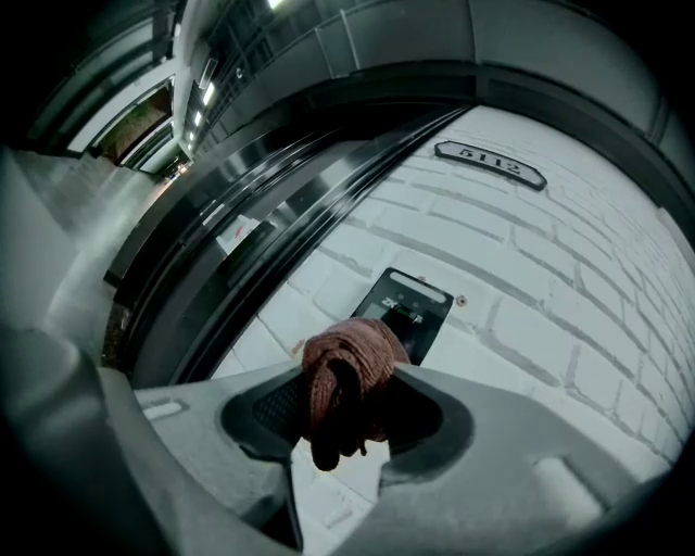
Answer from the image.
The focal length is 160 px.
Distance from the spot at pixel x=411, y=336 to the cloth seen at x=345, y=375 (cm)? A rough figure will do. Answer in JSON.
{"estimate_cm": 7}

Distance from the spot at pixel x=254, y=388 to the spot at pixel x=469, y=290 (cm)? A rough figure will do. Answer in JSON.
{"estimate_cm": 20}

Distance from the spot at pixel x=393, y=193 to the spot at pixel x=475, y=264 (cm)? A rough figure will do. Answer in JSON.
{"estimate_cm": 17}

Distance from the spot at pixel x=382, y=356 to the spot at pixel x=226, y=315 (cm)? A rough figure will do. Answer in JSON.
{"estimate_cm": 20}

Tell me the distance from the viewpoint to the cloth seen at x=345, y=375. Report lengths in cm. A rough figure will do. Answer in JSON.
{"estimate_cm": 7}

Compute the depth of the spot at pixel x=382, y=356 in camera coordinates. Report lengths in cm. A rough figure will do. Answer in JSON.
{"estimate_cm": 8}

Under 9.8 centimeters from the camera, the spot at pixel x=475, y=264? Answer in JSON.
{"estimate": false}

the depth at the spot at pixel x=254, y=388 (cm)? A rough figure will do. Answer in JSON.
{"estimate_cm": 6}

